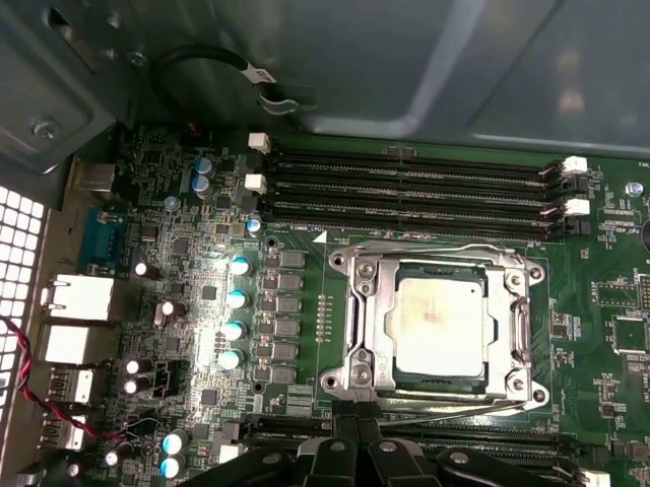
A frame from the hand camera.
Would nudging the camera rightward bring the cpu closer to the middle of the view? Answer: yes
Which way should a virtual pan shift the view, left or right, so that the board seen at <204, 264> drifts toward the edge? Answer: right
